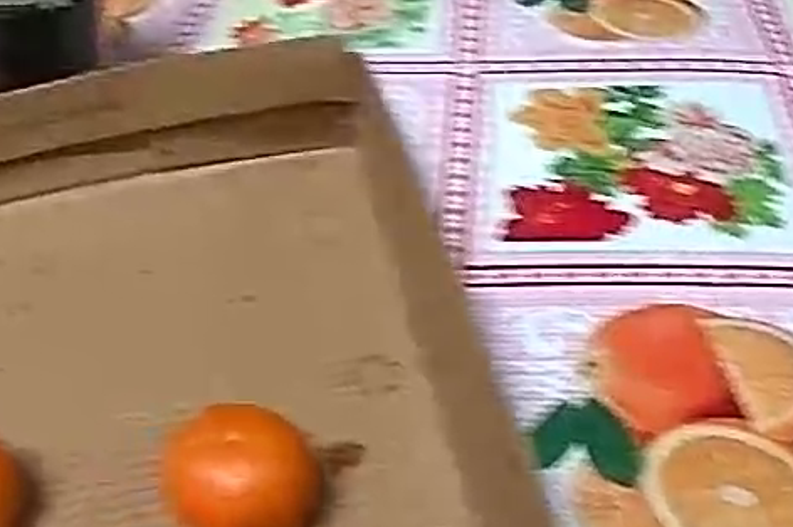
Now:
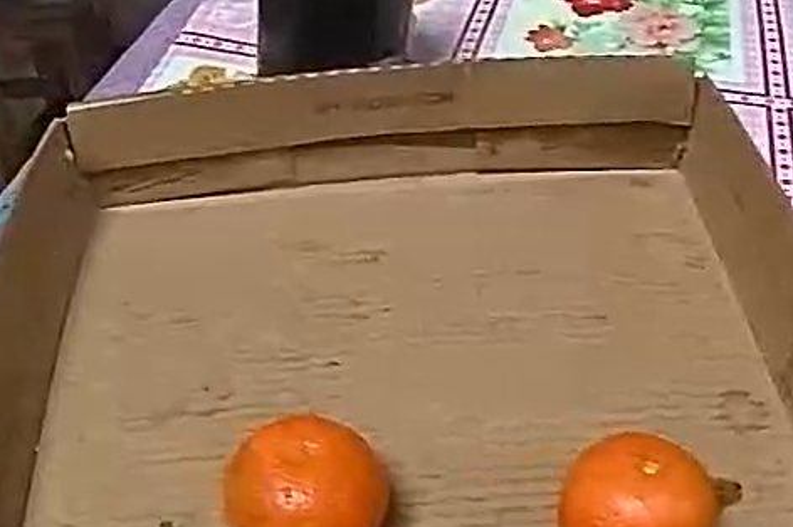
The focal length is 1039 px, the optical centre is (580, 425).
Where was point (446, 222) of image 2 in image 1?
[117, 223]
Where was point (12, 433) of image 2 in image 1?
out of view
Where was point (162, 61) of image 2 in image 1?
out of view
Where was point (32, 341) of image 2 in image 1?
out of view
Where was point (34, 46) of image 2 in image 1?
out of view
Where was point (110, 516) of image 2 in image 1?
out of view
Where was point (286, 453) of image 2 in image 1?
out of view
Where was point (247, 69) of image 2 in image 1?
out of view
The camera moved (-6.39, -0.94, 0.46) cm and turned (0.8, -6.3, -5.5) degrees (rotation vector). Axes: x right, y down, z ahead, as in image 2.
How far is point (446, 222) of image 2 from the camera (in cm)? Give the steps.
Same point in image 1: (117, 223)
Lens distortion: too large to triangulate
Depth ≈ 30.6 cm
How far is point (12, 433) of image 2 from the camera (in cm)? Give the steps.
Same point in image 1: out of view, so can't triangulate
Depth ≈ 22.5 cm
